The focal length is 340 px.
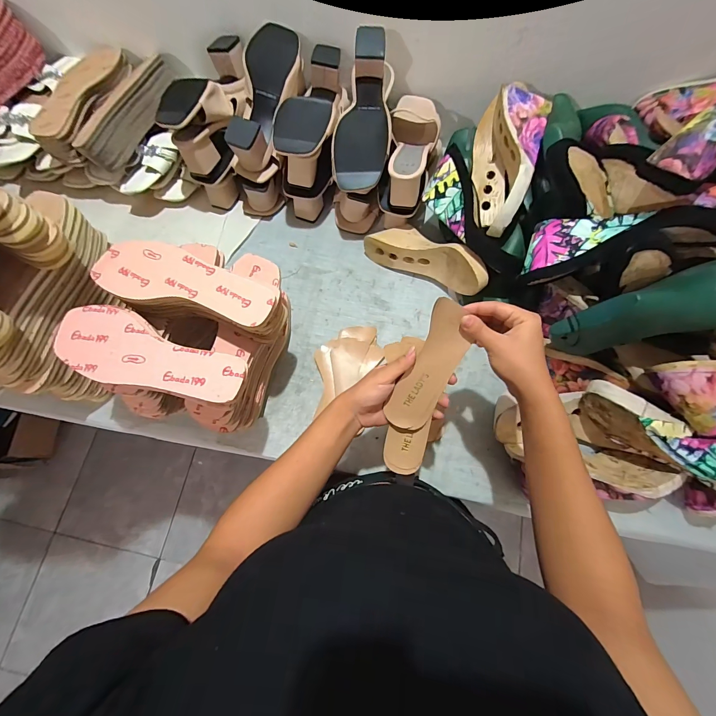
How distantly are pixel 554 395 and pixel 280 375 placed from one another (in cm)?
40.8

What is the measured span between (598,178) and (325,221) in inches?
17.72

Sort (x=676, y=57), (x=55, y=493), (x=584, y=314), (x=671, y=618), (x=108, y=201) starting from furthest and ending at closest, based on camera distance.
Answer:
(x=55, y=493), (x=671, y=618), (x=108, y=201), (x=676, y=57), (x=584, y=314)

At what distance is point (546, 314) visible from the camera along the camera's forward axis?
516 millimetres

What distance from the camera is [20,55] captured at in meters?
0.638

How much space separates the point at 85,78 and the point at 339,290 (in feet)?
2.040

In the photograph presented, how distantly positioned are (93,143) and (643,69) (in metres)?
0.939

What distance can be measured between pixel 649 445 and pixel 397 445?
33.1cm

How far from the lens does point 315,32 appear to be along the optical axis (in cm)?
58.2

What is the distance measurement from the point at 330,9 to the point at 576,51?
1.401 feet

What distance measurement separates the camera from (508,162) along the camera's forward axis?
0.550 metres

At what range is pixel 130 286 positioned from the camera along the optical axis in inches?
16.65

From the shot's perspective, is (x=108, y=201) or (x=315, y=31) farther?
(x=108, y=201)

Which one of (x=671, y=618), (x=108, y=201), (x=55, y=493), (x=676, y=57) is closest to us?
(x=676, y=57)

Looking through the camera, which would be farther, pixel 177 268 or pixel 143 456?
pixel 143 456

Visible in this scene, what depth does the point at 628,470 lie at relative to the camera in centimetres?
47.3

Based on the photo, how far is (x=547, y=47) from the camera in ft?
1.933

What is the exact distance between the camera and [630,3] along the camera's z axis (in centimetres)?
52.2

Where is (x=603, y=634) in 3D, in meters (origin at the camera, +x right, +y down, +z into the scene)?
(0.189, 0.212, 0.260)

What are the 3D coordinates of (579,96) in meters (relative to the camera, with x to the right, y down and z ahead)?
(0.402, -0.474, 0.614)

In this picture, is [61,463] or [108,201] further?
[61,463]

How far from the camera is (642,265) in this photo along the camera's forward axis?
406 mm

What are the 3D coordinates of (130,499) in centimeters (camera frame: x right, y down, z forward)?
(-84.4, 52.6, 125.6)
